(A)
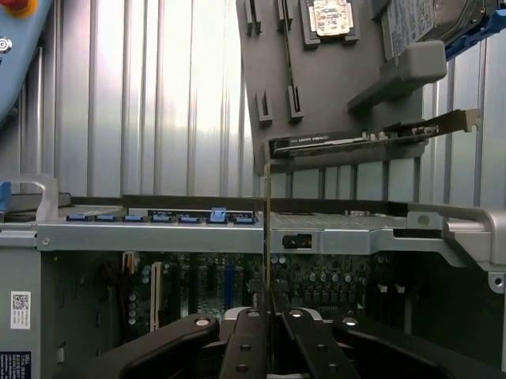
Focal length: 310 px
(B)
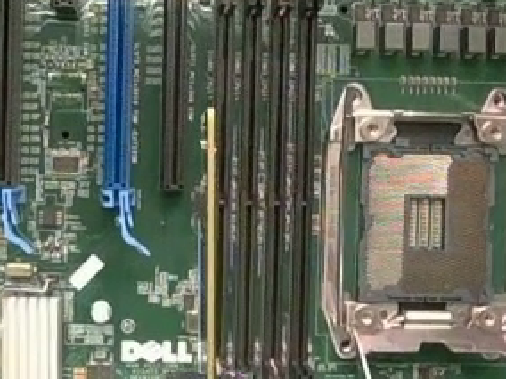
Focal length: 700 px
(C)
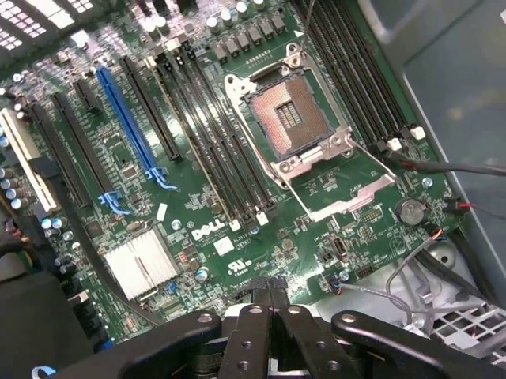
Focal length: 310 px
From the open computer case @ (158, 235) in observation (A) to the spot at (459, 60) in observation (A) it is 417mm.
